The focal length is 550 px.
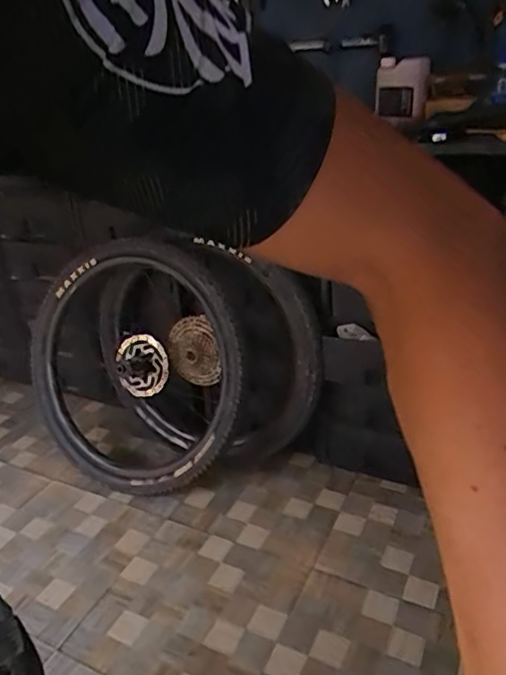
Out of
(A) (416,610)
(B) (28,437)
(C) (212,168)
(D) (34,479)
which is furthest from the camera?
(B) (28,437)

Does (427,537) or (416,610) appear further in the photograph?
(427,537)

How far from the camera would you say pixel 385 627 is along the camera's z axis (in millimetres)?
1118

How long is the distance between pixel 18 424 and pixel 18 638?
1.72 m

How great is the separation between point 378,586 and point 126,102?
1.22 meters

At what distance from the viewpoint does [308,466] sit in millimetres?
1591

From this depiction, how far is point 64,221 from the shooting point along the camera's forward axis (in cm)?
171.1

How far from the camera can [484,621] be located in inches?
8.03

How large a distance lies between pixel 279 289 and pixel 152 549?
697 mm

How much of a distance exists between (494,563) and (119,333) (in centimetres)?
143.8

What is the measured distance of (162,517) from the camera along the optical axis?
1422 mm

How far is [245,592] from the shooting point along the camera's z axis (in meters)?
1.22

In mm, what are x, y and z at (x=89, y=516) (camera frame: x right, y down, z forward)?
(-429, 469, 1442)

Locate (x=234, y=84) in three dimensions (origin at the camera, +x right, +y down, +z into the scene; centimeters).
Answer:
(-0.7, -9.3, 20.3)

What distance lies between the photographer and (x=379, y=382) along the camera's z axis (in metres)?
1.34

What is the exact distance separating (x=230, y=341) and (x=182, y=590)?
569 millimetres

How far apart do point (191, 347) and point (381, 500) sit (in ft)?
2.06

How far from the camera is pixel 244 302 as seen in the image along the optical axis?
1435mm

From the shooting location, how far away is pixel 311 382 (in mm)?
1369

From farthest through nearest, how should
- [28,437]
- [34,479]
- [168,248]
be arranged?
1. [28,437]
2. [34,479]
3. [168,248]

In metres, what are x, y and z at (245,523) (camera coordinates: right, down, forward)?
(-0.019, 0.465, 1.393)

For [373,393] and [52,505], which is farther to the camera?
[52,505]

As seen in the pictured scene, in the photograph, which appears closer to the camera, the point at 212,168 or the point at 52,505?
the point at 212,168
